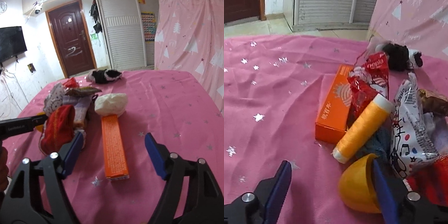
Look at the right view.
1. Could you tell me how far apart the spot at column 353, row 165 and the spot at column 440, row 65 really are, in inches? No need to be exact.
~12 inches
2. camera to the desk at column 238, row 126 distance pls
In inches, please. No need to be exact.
It's roughly 6 inches from the lens.
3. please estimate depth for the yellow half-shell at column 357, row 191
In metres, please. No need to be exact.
Looks like 0.10 metres.
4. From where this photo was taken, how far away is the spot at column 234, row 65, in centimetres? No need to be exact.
That's 21 centimetres.
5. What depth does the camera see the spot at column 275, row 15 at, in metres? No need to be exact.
I'd estimate 2.15 metres.
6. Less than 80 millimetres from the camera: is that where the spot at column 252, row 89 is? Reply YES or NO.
NO
